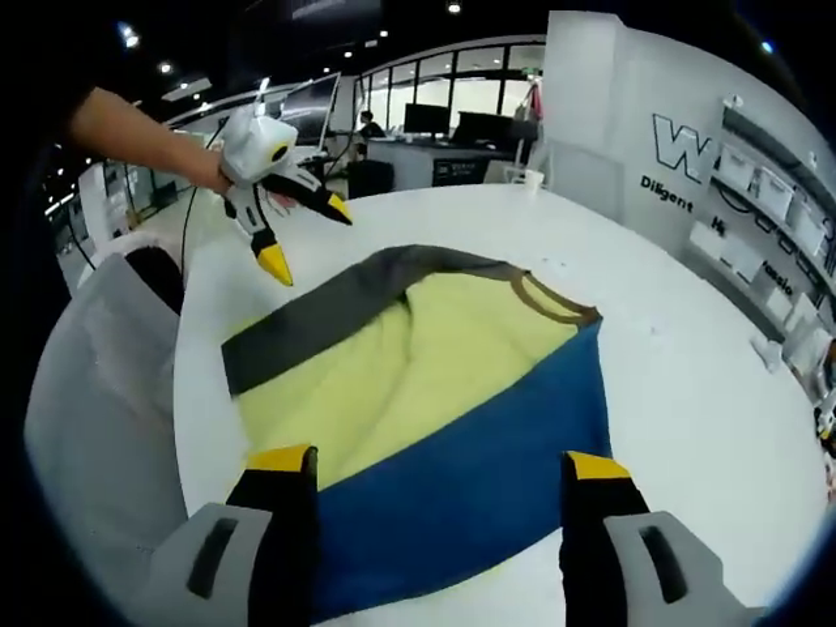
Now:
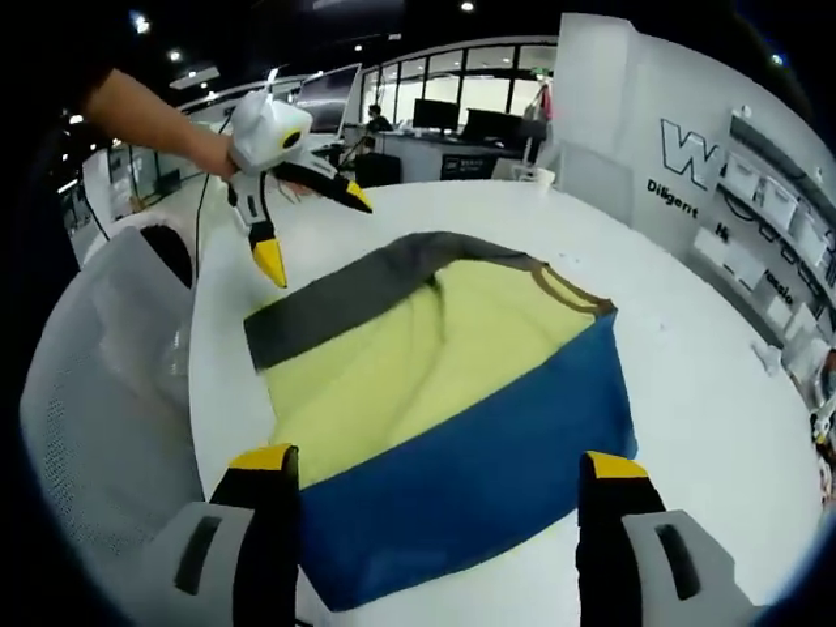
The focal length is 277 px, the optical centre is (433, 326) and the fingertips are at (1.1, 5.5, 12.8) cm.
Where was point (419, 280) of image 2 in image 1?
[391, 297]
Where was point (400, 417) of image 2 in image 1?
[365, 440]
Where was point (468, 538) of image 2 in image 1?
[453, 555]
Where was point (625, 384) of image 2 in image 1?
[605, 398]
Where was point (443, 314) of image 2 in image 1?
[412, 332]
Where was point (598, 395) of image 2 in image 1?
[579, 408]
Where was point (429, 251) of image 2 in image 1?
[404, 265]
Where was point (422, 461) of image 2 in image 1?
[400, 479]
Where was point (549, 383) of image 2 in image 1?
[527, 399]
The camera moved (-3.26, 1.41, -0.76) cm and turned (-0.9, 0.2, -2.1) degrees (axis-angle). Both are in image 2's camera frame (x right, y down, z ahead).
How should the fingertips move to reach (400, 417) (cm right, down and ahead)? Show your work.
In image 1: (365, 440)
Lens distortion: too large to triangulate
Estimated depth ≈ 21.0 cm
Right of the camera ≈ -2.7 cm
Down from the camera ≈ 7.2 cm
Offset = (right, down, depth) - fingertips = (-2.7, 7.2, 21.0) - (1.1, 5.5, 12.8) = (-3.8, 1.7, 8.2) cm
Would the fingertips close on that exact spot? no
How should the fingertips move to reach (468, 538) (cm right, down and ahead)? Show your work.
In image 1: (453, 555)
Lens distortion: too large to triangulate
Estimated depth ≈ 13.5 cm
Right of the camera ≈ 2.2 cm
Down from the camera ≈ 13.4 cm
Offset = (right, down, depth) - fingertips = (2.2, 13.4, 13.5) - (1.1, 5.5, 12.8) = (1.1, 7.9, 0.7) cm
Would the fingertips close on that exact spot? no
